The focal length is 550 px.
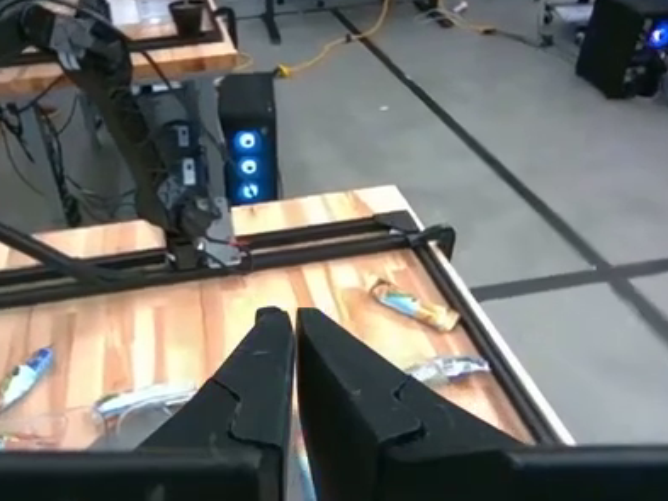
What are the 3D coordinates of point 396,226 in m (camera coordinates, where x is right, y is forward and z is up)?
(0.100, 0.947, 0.040)

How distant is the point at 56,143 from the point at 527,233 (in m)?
1.88

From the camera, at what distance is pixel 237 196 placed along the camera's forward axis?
2.31 m

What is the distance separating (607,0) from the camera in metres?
3.50

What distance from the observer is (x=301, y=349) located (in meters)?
0.09

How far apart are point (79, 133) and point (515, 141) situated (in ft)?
7.63

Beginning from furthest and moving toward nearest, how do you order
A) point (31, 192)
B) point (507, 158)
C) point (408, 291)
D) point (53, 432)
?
point (507, 158) > point (31, 192) > point (408, 291) > point (53, 432)

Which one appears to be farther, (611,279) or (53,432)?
(611,279)

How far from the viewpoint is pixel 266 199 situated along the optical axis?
92.69 inches

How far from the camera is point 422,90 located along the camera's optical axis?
3655 millimetres

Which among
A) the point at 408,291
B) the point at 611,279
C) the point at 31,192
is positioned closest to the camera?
the point at 408,291

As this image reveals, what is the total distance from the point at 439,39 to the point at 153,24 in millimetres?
3093

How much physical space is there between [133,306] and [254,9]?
4809mm

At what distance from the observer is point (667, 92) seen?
358.1cm

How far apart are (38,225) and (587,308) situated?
2.19 meters

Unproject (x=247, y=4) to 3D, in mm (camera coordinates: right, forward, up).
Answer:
(-807, 5035, 2284)

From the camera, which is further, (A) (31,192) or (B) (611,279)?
(A) (31,192)

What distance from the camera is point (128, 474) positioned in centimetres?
3.3

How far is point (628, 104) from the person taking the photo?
3.50m

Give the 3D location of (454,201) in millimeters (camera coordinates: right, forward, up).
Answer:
(536, 2638, 226)

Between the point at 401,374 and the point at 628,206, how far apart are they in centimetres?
286.1

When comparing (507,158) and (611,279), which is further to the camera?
(507,158)

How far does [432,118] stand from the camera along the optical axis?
3337 millimetres
